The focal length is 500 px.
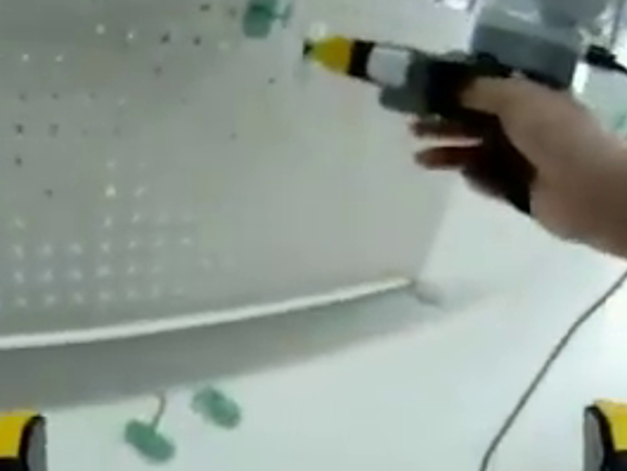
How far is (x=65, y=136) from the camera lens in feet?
1.092

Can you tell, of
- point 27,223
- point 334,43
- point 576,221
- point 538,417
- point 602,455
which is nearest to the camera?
point 602,455

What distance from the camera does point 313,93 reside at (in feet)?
1.457

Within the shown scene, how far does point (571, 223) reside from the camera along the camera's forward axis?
0.240 m

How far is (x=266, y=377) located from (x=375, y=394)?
108 millimetres

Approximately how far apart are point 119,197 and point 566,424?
1.675 ft

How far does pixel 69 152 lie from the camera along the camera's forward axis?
342mm

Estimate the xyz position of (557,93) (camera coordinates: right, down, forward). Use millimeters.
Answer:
(131, -73, 239)

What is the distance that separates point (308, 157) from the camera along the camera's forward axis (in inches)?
18.89

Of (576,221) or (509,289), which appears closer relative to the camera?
(576,221)

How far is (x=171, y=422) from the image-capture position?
384 mm

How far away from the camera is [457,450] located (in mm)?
429

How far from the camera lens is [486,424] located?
0.468 meters

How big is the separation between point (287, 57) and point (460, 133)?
18.2 centimetres

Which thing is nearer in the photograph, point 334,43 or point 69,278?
point 334,43

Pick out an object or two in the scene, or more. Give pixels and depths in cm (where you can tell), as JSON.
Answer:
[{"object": "green hook", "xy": [263, 13], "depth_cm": 37.5}, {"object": "white pegboard mounting plate", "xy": [91, 136], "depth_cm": 34.6}, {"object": "cable", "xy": [526, 401]}]

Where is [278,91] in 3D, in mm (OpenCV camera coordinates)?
(-31, -124, 421)

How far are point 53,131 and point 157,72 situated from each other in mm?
90
